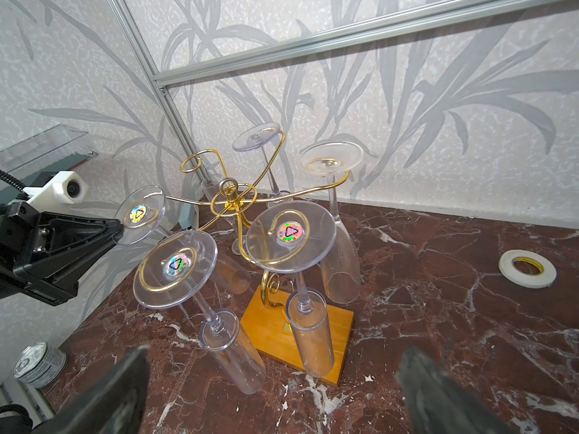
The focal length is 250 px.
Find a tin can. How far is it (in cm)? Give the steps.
Location: (39, 361)
Endpoints: (21, 354), (58, 376)
Apparent span = sqrt((58 - 21)**2 + (376 - 354)**2) = 43 px
Real span ~ 9.5 cm
Depth = focal length * real span / apparent span = 250 * 9.5 / 43 = 55.2 cm
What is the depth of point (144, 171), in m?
0.838
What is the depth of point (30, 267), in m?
0.232
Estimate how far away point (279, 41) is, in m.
0.573
